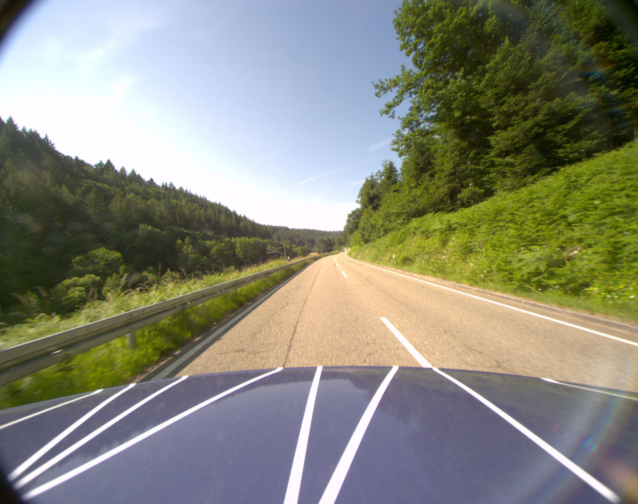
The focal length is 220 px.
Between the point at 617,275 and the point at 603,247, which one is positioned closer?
the point at 617,275

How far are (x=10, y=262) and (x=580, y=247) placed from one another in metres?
120

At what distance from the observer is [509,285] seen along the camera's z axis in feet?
23.1

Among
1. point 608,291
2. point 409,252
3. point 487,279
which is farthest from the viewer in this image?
point 409,252

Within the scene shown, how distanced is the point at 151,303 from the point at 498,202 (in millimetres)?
13975

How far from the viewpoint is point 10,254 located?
77564mm

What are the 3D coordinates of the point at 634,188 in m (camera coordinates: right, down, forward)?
(8.28, -1.73, 5.91)

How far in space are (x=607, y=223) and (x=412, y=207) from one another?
2065cm

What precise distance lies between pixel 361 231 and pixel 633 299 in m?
46.1

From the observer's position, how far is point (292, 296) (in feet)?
28.2

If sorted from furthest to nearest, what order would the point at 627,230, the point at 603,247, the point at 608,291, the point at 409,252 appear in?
the point at 409,252 > the point at 603,247 > the point at 627,230 > the point at 608,291

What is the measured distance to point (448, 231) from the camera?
1329cm

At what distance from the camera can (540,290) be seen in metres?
6.40

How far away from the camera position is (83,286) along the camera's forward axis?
70.5 metres

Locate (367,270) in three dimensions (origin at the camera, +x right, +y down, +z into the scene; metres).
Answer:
(3.66, 1.26, 17.49)

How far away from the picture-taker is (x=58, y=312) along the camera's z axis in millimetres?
61588

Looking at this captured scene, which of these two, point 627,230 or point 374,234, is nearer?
point 627,230

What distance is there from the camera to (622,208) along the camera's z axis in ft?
19.6

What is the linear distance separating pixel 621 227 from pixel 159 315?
1033cm

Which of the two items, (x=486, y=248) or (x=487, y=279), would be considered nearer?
(x=487, y=279)

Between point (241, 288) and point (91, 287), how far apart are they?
301ft

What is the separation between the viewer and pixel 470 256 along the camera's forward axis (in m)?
10.6

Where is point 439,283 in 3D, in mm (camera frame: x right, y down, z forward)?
(5416, 1326, 10136)
